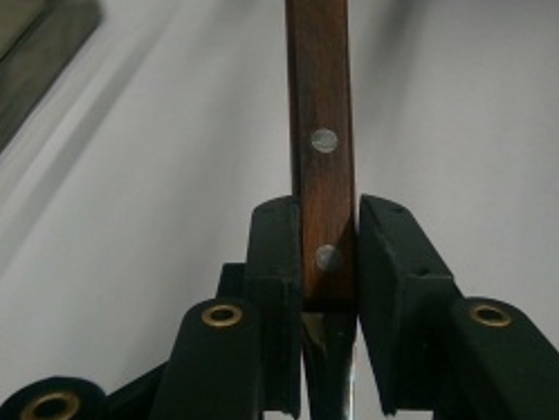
Could you tell me how far apart the handle near (322, 129) and the surface at (557, 43) really are? Roughly is fine. Write numbers in words.
Answer:
Twenty-three centimetres.
Could you tell me how far apart the surface at (7, 277) and the surface at (385, 326) really are? Roughly is fine. Write numbers in words.
Answer:
Fifteen centimetres.
Could you tell me how far apart the surface at (263, 277) and the surface at (88, 329) really are? Roughly is fine. Write numbers in words.
Answer:
Twelve centimetres.
Could you tell me how far apart the surface at (333, 81) and the surface at (19, 225) really are? Roughly is fine. Write numbers in words.
Answer:
Fifteen centimetres.
From the camera's point of view, is the handle near (322, 129) more than 4 centimetres away?
Answer:
Yes.
Does the surface at (385, 326) lie beyond 20 centimetres of the camera?
Answer:
No.
The surface at (19, 225) and the surface at (263, 277): which one is nearer to the camera?
Answer:
The surface at (263, 277).
distance from camera to the surface at (7, 277)? Roughly is fine. Write numbers in words.
Answer:
Eighteen centimetres.
